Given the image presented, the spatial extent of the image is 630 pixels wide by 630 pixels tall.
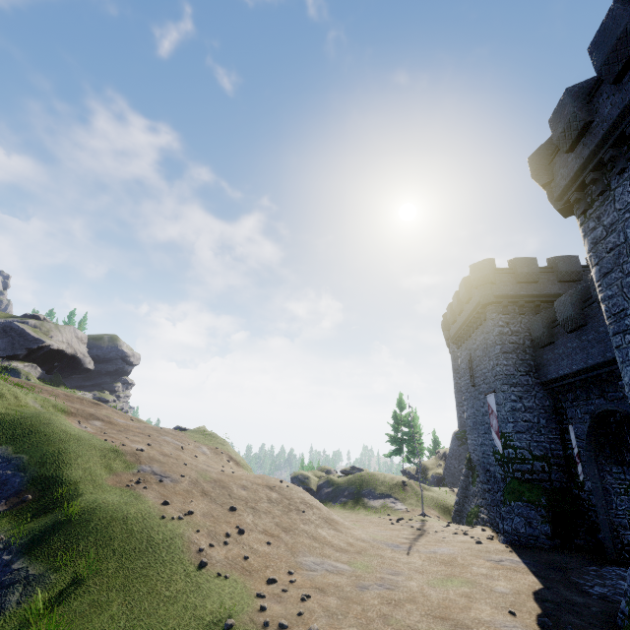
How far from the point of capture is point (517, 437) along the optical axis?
19.0 metres

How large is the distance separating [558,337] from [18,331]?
2843 inches

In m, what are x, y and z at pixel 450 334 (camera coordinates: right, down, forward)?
(13.60, 1.93, 31.64)

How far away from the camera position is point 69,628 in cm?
754

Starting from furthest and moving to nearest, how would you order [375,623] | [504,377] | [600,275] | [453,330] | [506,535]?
[453,330] → [504,377] → [506,535] → [600,275] → [375,623]

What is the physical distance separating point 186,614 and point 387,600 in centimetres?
589

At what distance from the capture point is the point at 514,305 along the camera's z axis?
861 inches

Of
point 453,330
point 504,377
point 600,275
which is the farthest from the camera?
point 453,330

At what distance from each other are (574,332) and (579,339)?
20.3 inches

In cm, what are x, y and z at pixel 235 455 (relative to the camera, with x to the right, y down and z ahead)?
(-660, 1168, 2623)

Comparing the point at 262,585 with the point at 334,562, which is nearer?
the point at 262,585

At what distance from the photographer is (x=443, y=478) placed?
43750mm

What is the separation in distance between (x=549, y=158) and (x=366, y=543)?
19.3 metres

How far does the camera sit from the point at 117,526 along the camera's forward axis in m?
11.4

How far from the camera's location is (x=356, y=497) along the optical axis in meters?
29.4

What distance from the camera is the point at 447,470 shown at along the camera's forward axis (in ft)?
143

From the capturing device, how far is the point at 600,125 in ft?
34.7

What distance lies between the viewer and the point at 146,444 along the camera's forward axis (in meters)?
20.5

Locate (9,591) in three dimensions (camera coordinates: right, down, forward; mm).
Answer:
(-8430, 7615, 8688)

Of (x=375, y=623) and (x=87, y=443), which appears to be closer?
(x=375, y=623)

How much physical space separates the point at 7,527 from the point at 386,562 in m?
14.3

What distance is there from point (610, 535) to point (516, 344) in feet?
34.2

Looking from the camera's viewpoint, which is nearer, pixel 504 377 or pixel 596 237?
pixel 596 237
